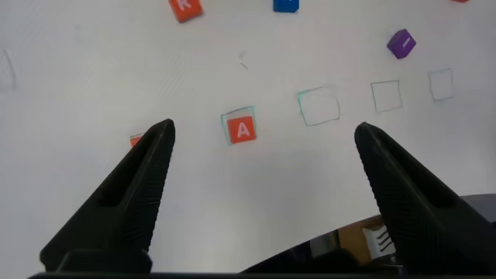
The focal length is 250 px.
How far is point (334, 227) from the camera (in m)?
0.369
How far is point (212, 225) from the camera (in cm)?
32.2
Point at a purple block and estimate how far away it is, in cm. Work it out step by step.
Pixel: (401, 43)
Endpoints: (393, 36), (409, 52)
Apparent size = √((409 - 393)² + (52 - 36)²) = 23 px
Actual size ≈ 3.4 cm
Depth = focal length × actual size / apparent size = 250 × 3.4 / 23 = 37.0 cm
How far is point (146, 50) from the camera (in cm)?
28.8
